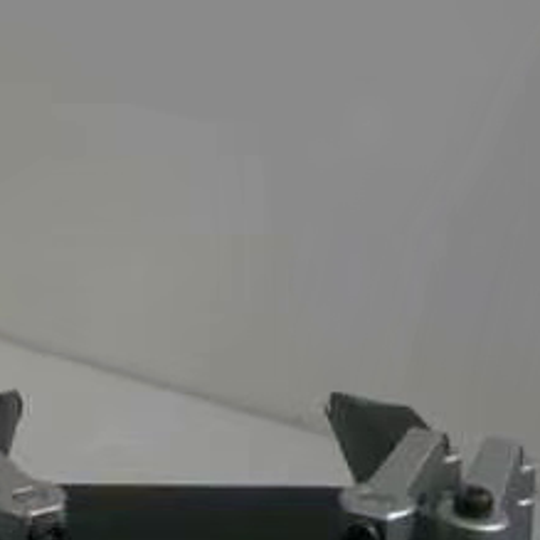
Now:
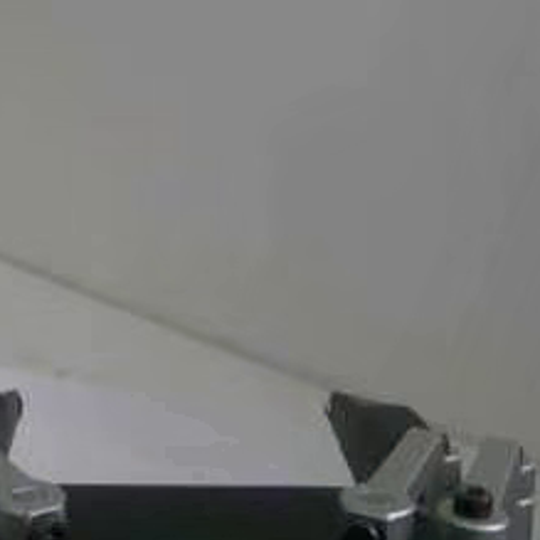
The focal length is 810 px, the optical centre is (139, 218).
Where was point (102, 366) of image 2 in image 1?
[185, 461]
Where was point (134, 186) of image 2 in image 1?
[191, 276]
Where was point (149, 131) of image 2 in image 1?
[200, 223]
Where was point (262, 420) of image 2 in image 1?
hidden
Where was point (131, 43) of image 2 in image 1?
[175, 140]
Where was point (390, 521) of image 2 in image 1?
on the gripper
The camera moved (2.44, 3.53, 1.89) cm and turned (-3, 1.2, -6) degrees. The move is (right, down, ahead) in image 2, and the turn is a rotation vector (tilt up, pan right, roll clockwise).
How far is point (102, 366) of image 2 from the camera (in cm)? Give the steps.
In image 1: (185, 461)
Lens distortion: small
Without the rotation = (185, 461) rotated by (3, -1.2, 6) degrees = (144, 418)
Shift in y = 418 - 366 = 52 px
Pixels from centre = 418 - 218 = 200 px
Depth = (focal length · move down - pixels from centre · move ahead) / shift = (810 · 3.53 - 200 · 1.89) / 52 = (2859.3 - 378) / 52 = 2481.3 / 52 = 47.7 cm
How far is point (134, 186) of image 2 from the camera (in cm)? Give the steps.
In image 1: (191, 276)
Lens distortion: small
Without the rotation = (191, 276) rotated by (3, -1.2, 6) degrees = (170, 238)
Shift in y = 238 - 186 = 52 px
Pixels from centre = 238 - 218 = 20 px
Depth = (focal length · move down - pixels from centre · move ahead) / shift = (810 · 3.53 - 20 · 1.89) / 52 = (2859.3 - 37.8) / 52 = 2821.5 / 52 = 54.3 cm
